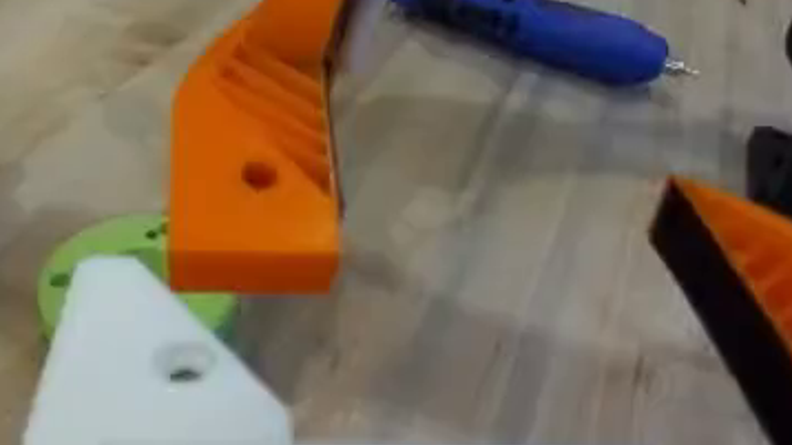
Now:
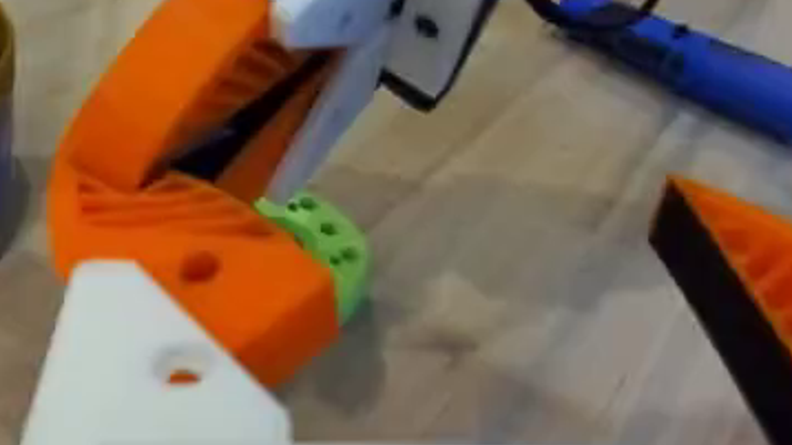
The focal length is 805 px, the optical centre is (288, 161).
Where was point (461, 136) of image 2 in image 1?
hidden
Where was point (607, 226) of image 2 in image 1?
[469, 196]
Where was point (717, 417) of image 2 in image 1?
[591, 363]
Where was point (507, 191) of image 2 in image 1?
[369, 178]
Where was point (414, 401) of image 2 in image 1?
[302, 410]
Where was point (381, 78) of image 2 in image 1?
hidden
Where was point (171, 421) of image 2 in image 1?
on the gripper
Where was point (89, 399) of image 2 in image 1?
on the gripper
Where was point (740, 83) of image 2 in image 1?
[570, 36]
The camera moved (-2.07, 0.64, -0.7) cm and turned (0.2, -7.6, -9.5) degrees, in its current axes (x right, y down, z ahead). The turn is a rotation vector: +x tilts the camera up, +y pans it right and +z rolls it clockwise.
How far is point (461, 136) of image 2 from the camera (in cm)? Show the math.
Same point in image 1: hidden, so can't triangulate
Estimated depth: about 50.3 cm
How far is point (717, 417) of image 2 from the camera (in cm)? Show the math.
Same point in image 1: (591, 363)
Lens distortion: small
Corrected for the turn = (591, 363) rotated by (-0.2, 7.6, 9.5) degrees = (679, 437)
Shift in x = 679 - 717 = -38 px
Pixels from centre = 679 - 288 = 391 px
Depth = (focal length * move right - pixels from centre * move ahead) / shift = (805 * (-2.07) - 391 * (-0.7)) / (-38) = (-1666.35 - (-273.7)) / (-38) = -1392.65 / (-38) = 36.6 cm
